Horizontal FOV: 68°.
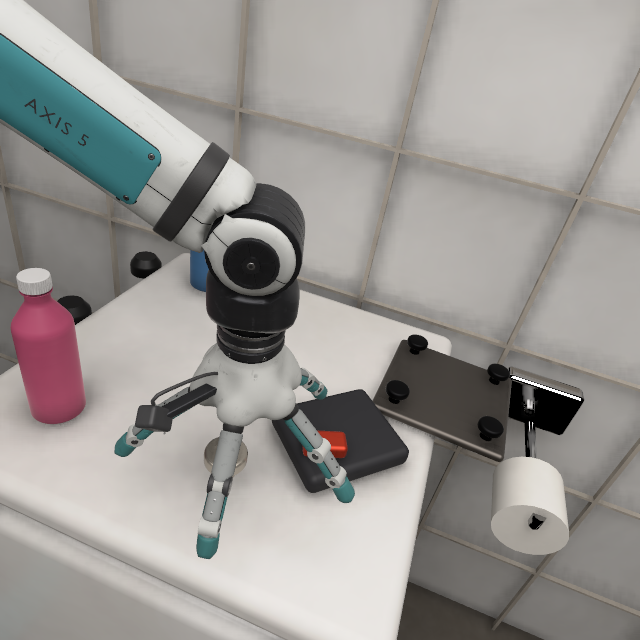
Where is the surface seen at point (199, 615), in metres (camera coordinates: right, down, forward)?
(-0.128, 0.313, 0.506)

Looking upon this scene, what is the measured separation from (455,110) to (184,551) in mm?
741

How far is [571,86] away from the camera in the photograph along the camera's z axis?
71.2 cm

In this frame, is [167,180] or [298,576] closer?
[167,180]

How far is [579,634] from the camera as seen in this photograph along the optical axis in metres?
1.30

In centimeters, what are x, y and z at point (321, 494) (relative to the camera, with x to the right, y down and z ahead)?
(0.2, 21.2, 58.1)

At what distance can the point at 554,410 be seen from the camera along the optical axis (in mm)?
887

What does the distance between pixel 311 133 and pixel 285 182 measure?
4.29 inches

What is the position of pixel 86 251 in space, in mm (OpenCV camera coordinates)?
(-589, -173, 1205)

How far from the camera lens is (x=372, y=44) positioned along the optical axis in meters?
0.77

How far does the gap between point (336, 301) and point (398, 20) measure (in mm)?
489

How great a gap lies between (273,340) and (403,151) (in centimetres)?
53.4

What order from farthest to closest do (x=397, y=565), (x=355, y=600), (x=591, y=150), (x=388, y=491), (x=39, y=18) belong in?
(x=591, y=150) > (x=388, y=491) > (x=397, y=565) > (x=355, y=600) > (x=39, y=18)

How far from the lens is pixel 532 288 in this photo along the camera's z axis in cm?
88.0

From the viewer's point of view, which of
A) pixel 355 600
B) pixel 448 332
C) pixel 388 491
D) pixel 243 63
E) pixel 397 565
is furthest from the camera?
pixel 448 332

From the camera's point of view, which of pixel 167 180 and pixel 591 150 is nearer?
pixel 167 180

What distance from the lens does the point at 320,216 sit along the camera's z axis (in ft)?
3.11

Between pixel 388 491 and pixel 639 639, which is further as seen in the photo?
pixel 639 639

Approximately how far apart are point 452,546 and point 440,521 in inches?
3.82

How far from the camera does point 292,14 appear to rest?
2.584 ft

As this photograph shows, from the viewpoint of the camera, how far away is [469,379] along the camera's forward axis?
795 millimetres

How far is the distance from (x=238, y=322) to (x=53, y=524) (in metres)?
0.35

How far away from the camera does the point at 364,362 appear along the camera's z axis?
2.654ft
